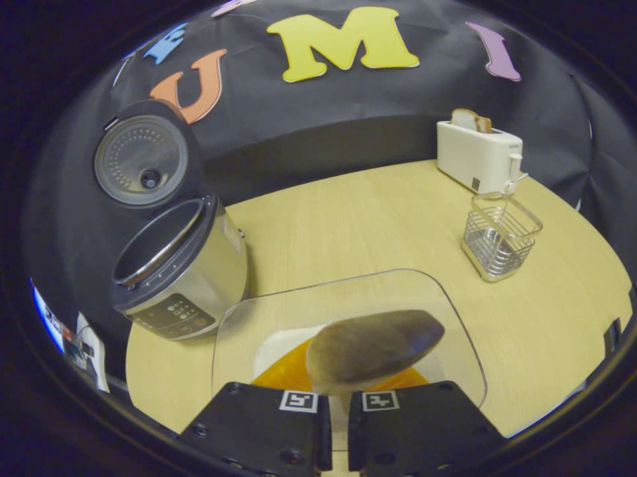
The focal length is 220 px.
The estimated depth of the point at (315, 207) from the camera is 0.52 metres.
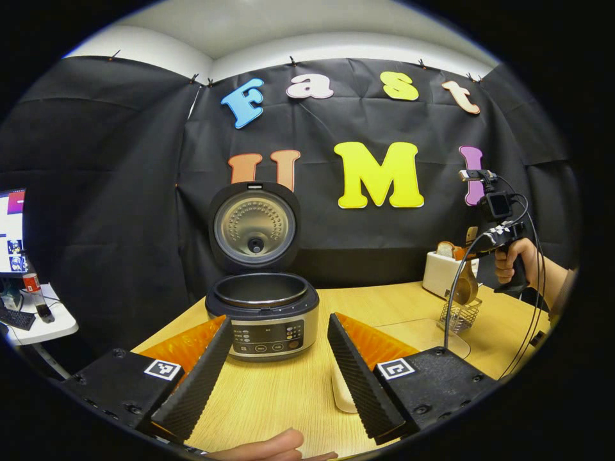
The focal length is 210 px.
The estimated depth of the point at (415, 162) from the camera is 0.66 metres.
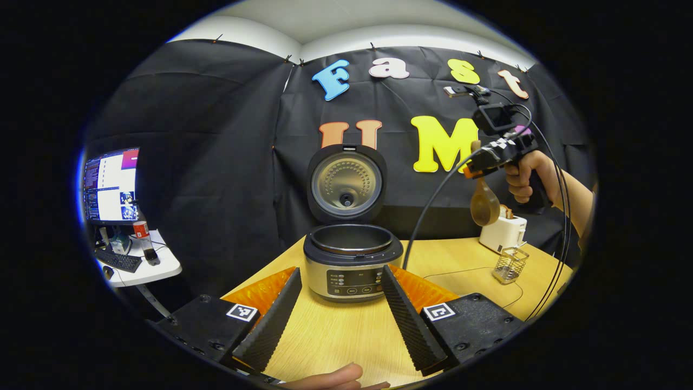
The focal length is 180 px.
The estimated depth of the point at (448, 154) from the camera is 0.62 metres.
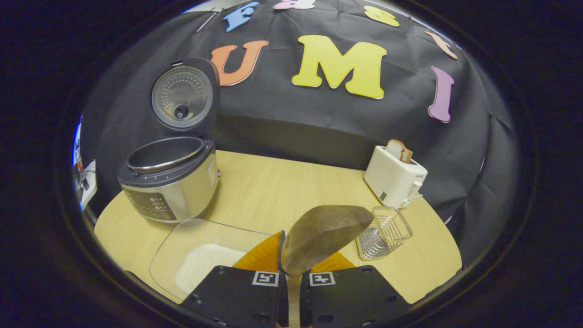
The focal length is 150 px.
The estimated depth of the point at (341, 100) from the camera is 0.51 metres.
